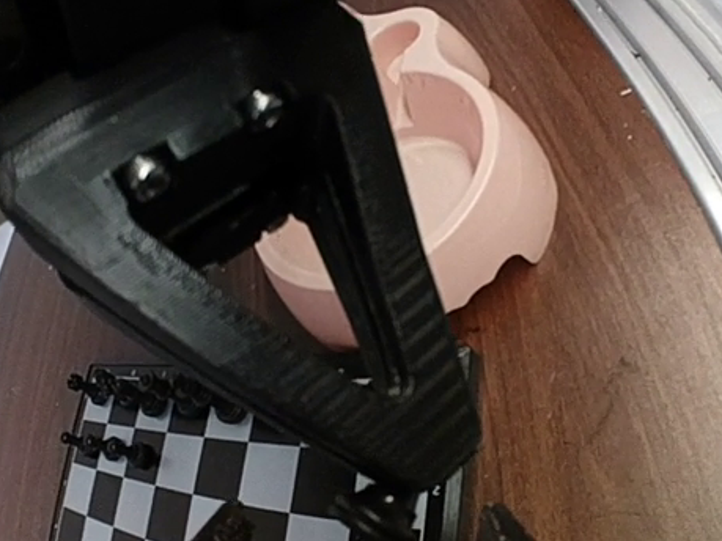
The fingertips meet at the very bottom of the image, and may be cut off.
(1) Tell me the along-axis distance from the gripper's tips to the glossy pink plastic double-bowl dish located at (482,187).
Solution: 14.2 centimeters
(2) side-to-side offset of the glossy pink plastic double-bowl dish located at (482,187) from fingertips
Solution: right by 4.7 centimeters
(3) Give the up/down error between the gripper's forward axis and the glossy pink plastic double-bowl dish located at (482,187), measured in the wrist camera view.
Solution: up by 2.4 centimeters
